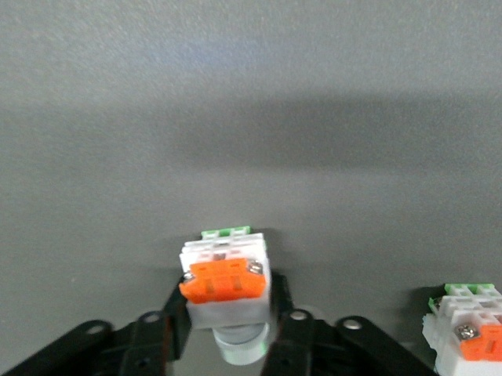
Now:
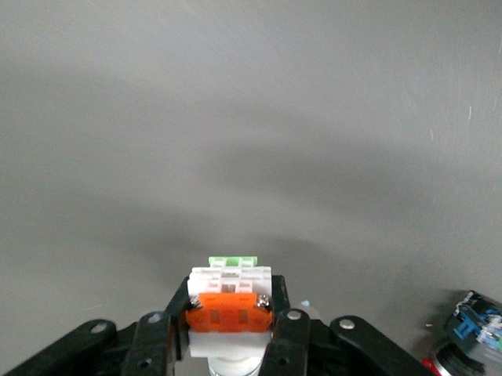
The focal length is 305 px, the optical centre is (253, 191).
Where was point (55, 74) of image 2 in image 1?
[19, 97]
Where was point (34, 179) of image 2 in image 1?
[39, 242]
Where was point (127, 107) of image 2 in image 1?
[126, 116]
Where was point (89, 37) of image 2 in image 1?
[46, 30]
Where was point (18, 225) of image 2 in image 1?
[38, 301]
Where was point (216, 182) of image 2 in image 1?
[273, 187]
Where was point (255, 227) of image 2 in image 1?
[340, 236]
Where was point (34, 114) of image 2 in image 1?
[11, 159]
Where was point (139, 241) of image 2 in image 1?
hidden
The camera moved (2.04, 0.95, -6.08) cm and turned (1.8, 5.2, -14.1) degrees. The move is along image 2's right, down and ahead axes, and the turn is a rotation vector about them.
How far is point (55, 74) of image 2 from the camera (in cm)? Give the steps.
Match in image 1: (19, 97)
Lens distortion: small
Without the rotation = (19, 97) rotated by (-1.8, -5.2, 14.1) degrees = (7, 40)
Parallax in x = 7 − 55 = -48 px
Pixels from centre = 7 − 253 = -246 px
Depth = (focal length × move right − pixels from centre × move ahead) ÷ parallax = (305 × 2.04 − (-246) × (-6.08)) ÷ (-48) = (622.2 − 1495.68) ÷ (-48) = -873.48 ÷ (-48) = 18.2 cm
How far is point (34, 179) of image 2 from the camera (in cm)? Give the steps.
Match in image 1: (39, 242)
Lens distortion: small
Without the rotation = (39, 242) rotated by (-1.8, -5.2, 14.1) degrees = (-14, 194)
Parallax in x = -14 − 34 = -48 px
Pixels from centre = -14 − 253 = -267 px
Depth = (focal length × move right − pixels from centre × move ahead) ÷ parallax = (305 × 2.04 − (-267) × (-6.08)) ÷ (-48) = (622.2 − 1623.36) ÷ (-48) = -1001.16 ÷ (-48) = 20.9 cm
